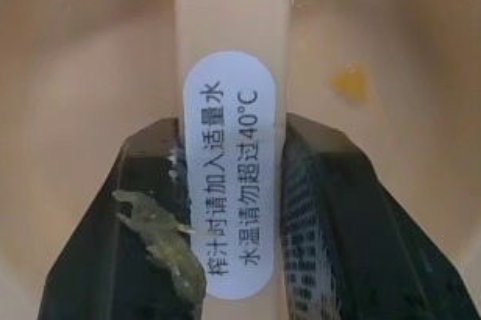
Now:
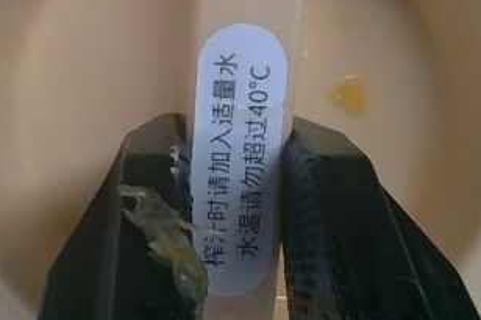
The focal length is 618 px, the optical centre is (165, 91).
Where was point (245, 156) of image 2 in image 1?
moved
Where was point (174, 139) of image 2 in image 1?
on the gripper
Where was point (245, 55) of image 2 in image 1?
moved
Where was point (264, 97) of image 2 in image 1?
moved
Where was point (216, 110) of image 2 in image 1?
moved
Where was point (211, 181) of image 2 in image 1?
moved
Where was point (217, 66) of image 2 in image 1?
moved
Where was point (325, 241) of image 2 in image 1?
on the gripper
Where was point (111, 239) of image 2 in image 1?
on the gripper
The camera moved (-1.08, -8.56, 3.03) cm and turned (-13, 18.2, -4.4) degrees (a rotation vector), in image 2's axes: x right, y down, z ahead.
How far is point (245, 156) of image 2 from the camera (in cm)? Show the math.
In image 1: it moved, so can't triangulate
Depth by eye ≈ 9.0 cm
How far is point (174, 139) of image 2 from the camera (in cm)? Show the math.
In image 1: it moves with the camera, so can't triangulate
Depth by eye ≈ 8.7 cm
